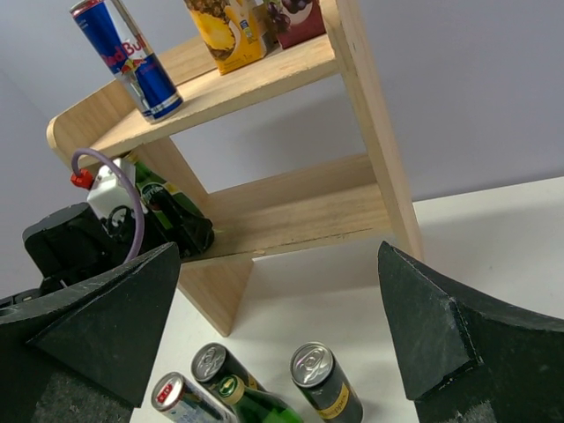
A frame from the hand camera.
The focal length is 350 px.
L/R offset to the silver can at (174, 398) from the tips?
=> Roughly 14.9 centimetres to the left for the silver can at (174, 398).
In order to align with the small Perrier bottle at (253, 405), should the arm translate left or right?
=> That's left.
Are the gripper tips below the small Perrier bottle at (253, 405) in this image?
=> No.
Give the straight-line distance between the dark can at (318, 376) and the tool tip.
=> My estimate: 29.7 centimetres.
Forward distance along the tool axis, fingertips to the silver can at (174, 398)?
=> 1.8 centimetres forward.
